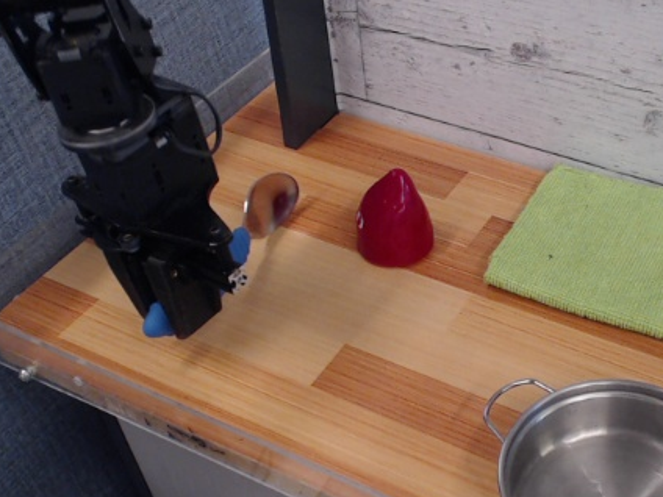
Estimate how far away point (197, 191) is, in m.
0.424
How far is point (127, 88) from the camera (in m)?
0.380
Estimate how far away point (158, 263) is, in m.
0.413
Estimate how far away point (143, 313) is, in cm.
45.4
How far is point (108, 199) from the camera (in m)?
0.408
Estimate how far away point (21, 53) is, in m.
0.364
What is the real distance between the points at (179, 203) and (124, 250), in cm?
3.8
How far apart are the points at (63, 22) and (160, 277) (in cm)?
11.1
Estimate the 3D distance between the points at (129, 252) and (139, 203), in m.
0.039
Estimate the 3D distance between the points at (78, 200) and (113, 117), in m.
0.068
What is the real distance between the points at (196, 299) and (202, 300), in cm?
0.4
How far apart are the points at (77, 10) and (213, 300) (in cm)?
14.0
